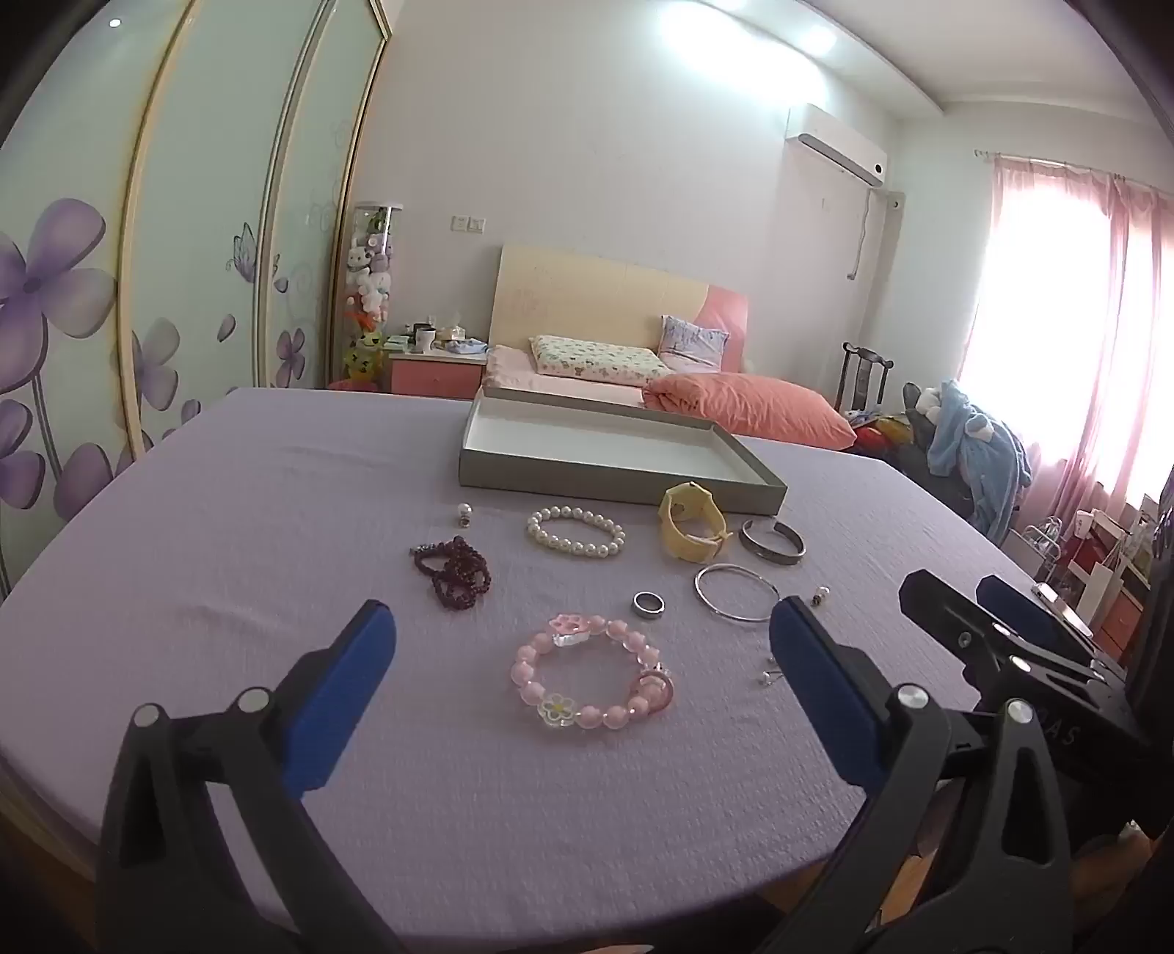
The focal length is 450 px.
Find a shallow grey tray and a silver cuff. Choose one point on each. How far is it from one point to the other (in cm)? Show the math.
Shallow grey tray: at (514, 478), depth ≈ 38.8 cm
Silver cuff: at (771, 544), depth ≈ 39.6 cm
Offset in the image plane ≈ 24.4 cm
Depth offset = 39.6 − 38.8 = 0.8 cm
Straight-line distance = √(offset in the image plane² + depth offset²) = √(24.4² + 0.8²) = 24.4 cm
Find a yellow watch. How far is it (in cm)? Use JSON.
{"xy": [694, 522], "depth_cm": 41.0}
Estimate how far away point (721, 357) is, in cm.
252.5
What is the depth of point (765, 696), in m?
0.228
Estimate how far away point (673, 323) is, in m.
2.335
